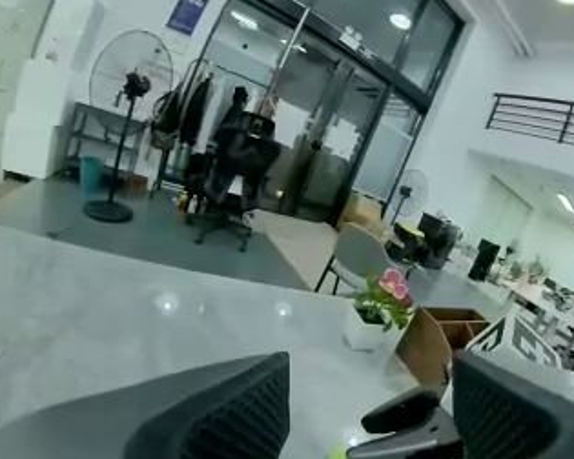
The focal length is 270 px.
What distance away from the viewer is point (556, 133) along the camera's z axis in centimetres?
288.3

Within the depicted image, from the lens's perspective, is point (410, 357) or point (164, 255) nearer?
point (410, 357)

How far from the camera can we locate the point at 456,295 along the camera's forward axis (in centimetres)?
325.9

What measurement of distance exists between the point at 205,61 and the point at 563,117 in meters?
5.341

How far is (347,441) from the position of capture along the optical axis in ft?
0.969

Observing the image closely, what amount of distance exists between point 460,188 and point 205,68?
15.657ft

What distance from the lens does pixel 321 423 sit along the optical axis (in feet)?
1.044

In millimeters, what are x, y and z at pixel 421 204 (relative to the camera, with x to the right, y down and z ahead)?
(2157, -405, 4066)

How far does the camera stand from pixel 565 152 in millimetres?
2700

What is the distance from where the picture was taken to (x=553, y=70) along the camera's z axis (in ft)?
9.726

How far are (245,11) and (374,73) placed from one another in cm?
199.7

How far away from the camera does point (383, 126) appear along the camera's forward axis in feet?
13.316

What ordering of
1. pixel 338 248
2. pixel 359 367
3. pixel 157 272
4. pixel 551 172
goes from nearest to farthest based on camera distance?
pixel 359 367, pixel 157 272, pixel 338 248, pixel 551 172

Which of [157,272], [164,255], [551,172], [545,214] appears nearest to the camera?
[157,272]

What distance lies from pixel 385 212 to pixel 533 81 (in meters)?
3.873

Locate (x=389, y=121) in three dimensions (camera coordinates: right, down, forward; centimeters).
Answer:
(158.3, -179.4, 406.4)

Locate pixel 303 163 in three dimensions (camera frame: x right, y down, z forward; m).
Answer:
(0.209, -0.947, 3.899)

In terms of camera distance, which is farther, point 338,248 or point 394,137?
point 394,137

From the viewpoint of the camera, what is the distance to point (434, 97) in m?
3.986

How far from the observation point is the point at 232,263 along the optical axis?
227.9 centimetres

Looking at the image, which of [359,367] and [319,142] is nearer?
[359,367]

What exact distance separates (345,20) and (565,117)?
3.896 m

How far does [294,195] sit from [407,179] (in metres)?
1.894
